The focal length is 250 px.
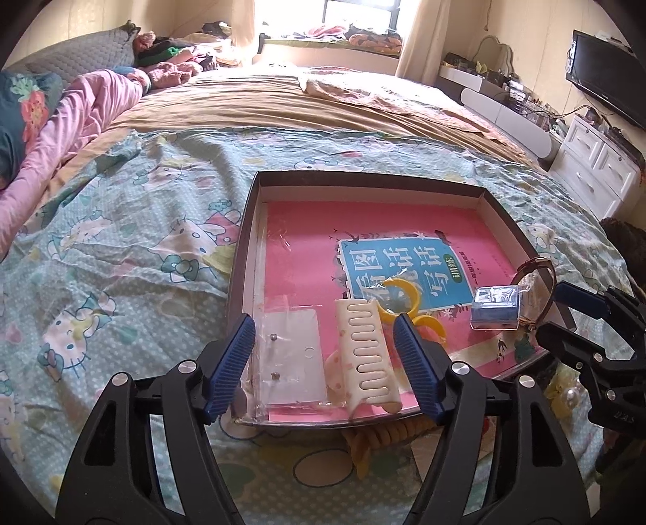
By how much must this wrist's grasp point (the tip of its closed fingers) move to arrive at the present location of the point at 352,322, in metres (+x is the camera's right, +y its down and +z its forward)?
(0.017, 0.002, 0.008)

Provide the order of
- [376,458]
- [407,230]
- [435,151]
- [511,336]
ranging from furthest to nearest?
[435,151]
[407,230]
[511,336]
[376,458]

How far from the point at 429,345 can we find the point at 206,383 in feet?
0.27

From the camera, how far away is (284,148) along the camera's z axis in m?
0.37

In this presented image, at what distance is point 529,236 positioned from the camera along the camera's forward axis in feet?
0.90

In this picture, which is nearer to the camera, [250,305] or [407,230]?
[250,305]

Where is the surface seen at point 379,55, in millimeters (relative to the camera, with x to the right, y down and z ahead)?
(596, -2118, 1921)

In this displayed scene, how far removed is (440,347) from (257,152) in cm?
36.4

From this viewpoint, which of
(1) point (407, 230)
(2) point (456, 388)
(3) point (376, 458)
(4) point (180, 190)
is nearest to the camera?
(2) point (456, 388)

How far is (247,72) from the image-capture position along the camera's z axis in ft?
3.38

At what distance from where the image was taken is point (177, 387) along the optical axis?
60mm

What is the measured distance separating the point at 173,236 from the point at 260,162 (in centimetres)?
17.5

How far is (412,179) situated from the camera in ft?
0.88

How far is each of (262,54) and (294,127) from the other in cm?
240.3

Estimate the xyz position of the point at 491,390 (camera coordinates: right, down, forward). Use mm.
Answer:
(58, 46, 62)

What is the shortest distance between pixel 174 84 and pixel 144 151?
3.113 feet

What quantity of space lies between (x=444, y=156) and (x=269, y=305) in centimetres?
42.7

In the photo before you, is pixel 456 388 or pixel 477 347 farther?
pixel 477 347

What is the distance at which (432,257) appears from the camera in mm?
225

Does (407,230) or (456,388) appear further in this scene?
(407,230)

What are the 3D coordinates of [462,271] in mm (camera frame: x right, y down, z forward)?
(138, 14, 218)

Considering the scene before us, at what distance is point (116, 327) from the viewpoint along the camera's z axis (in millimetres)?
141

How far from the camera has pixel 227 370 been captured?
80 millimetres

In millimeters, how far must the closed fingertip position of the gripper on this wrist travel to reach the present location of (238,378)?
56

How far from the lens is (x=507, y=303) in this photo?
151 mm

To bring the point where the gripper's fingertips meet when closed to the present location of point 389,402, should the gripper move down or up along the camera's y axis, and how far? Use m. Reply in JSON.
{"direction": "down", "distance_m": 0.035}

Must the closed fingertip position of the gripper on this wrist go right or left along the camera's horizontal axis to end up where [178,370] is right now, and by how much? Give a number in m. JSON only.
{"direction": "left", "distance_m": 0.049}
